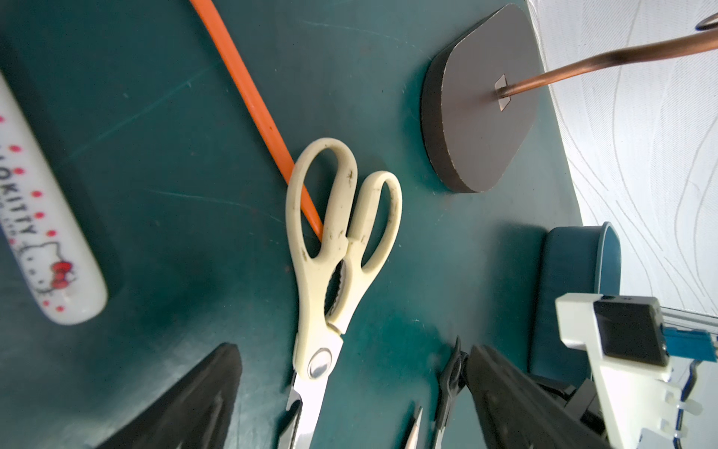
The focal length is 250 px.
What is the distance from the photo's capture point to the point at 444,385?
0.209 m

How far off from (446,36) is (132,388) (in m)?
0.287

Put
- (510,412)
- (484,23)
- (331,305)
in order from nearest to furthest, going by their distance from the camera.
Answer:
(510,412), (331,305), (484,23)

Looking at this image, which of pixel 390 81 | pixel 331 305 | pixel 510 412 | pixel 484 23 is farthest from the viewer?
pixel 484 23

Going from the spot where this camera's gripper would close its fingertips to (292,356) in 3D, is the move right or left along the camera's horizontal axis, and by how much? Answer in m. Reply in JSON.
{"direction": "left", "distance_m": 0.034}

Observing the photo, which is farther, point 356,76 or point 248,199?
point 356,76

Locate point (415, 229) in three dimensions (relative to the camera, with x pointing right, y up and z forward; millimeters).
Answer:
(46, -9, 194)

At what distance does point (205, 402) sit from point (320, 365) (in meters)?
0.068

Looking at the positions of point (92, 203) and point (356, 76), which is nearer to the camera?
point (92, 203)

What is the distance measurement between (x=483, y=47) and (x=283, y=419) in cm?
28.6

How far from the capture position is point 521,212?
315mm

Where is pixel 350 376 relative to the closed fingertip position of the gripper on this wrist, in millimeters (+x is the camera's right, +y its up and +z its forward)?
(-3, -43, 63)

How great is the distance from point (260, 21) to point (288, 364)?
6.42 inches

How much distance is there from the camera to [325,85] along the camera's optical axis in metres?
0.144

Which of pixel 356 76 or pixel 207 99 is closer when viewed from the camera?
pixel 207 99

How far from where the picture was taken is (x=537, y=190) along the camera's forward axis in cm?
34.8

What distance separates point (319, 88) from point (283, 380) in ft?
0.491

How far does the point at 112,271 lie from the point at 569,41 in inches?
20.16

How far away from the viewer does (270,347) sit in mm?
128

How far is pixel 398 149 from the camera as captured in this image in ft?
0.592

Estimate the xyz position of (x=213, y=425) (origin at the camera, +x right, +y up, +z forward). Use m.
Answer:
(-0.046, -0.062, 0.081)

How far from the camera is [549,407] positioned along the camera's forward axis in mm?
64

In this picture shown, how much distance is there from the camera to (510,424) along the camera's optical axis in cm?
7.7

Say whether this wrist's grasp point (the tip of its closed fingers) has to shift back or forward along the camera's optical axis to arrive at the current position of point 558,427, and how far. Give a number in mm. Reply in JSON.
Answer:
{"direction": "back", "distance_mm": 36}

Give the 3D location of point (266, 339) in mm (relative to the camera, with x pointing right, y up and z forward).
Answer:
(-45, -57, 126)

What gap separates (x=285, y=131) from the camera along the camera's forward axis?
0.429 ft

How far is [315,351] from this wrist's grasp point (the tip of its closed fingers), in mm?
43
